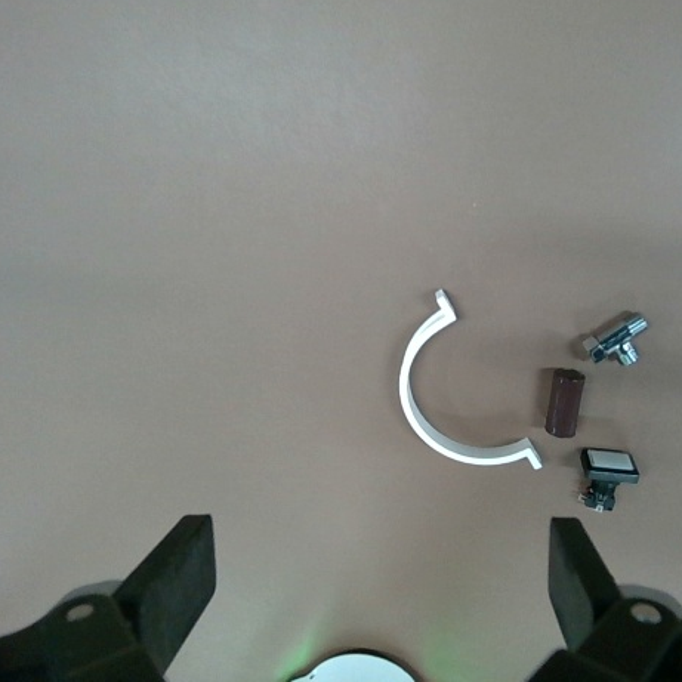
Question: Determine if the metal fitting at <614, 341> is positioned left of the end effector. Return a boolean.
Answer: false

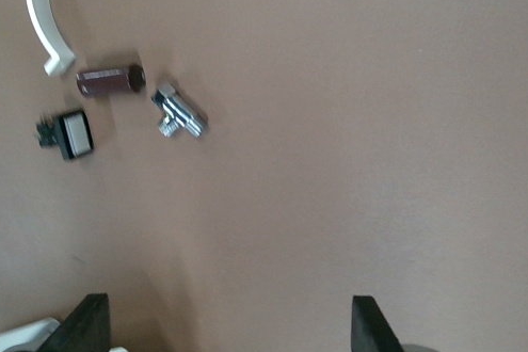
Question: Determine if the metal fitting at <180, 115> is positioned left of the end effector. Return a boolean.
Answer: true

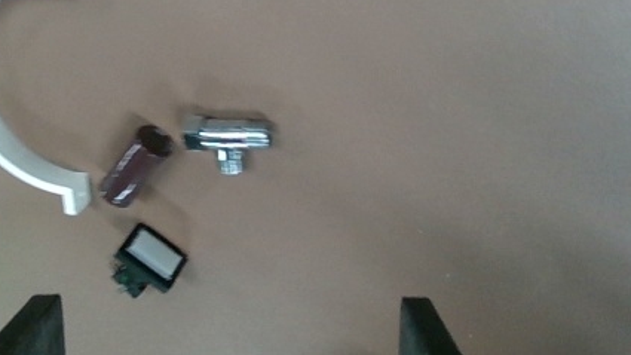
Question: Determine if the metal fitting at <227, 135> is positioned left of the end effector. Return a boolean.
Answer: true

